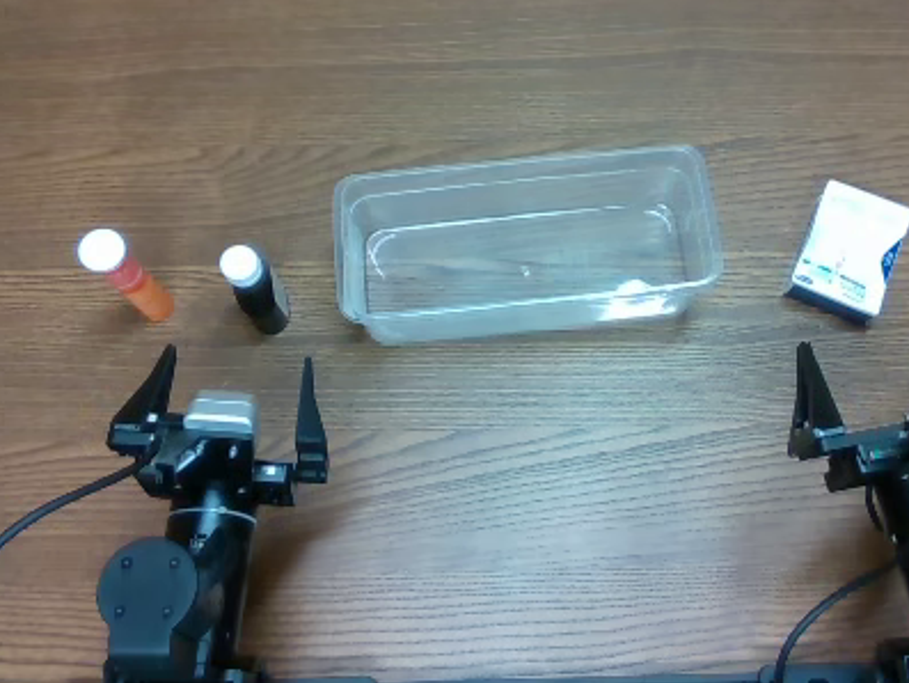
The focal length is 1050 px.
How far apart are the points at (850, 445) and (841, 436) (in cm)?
0.8
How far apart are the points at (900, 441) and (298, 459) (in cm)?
40.3
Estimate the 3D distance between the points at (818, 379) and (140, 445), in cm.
45.6
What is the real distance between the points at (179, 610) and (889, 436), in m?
0.451
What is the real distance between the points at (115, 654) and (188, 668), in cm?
5.0
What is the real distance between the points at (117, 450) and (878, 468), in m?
0.507
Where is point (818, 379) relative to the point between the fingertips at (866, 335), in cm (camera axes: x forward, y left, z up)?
-3.3, 4.4, -2.8
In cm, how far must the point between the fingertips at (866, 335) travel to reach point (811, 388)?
7.1
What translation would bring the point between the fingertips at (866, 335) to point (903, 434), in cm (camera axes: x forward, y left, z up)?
-6.3, -0.3, -6.1
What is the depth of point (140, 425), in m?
0.696
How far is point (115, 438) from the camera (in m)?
0.687
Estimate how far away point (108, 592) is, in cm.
58.7
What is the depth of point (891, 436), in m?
0.684
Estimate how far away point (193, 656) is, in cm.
61.8
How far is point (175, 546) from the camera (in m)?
0.599
